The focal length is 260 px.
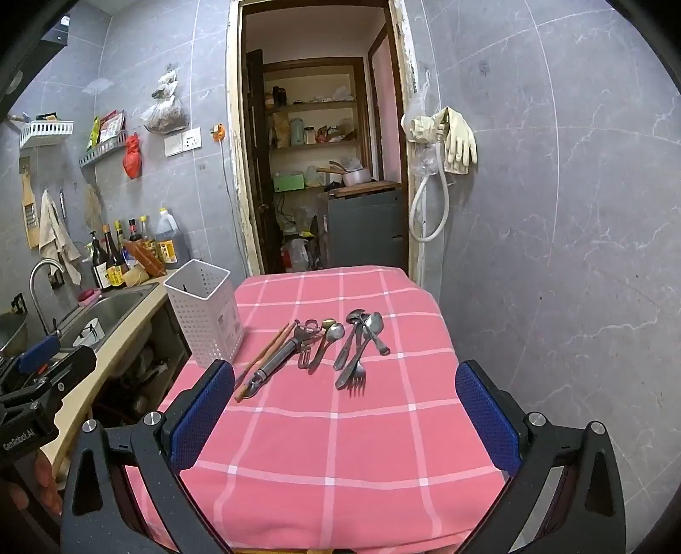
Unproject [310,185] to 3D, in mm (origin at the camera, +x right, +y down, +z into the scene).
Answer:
(-276, -869, 2109)

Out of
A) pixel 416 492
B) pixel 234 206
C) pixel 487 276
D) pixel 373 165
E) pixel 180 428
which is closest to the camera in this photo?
pixel 180 428

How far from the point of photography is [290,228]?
2.243 meters

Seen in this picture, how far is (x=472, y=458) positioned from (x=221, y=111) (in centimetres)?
121.4

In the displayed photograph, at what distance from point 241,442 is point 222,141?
1.010 m

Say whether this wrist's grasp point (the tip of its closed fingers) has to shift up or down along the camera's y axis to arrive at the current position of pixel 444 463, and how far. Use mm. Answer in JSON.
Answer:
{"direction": "down", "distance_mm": 162}

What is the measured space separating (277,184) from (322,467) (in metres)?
2.116

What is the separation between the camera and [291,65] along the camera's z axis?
159.6 cm

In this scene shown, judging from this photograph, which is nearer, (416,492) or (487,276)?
(416,492)

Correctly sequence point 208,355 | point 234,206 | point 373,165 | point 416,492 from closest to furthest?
point 416,492 < point 208,355 < point 234,206 < point 373,165

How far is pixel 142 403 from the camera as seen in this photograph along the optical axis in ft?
2.245

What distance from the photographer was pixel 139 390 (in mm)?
751

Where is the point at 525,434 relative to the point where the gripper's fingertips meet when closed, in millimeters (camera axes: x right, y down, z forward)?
(52, 6, -76)

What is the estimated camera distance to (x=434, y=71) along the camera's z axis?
0.771 metres

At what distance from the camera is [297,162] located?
2108 millimetres

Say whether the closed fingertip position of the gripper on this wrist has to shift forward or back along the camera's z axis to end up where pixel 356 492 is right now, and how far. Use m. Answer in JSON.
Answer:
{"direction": "forward", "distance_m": 0.079}

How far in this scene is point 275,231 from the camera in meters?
1.854

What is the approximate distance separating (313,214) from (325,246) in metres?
0.624

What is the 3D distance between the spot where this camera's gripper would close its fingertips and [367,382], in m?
0.261

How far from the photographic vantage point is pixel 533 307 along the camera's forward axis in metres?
0.592

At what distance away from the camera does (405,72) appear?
0.805 metres

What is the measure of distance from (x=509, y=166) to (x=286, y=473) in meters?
0.854

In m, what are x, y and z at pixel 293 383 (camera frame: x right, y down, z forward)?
(-0.074, 0.144, 0.373)

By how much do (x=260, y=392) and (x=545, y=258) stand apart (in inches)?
27.73

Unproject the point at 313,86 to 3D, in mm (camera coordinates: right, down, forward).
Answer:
(-253, -1785, 1816)

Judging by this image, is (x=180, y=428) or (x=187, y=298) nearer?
(x=180, y=428)

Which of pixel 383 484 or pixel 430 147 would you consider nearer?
pixel 383 484
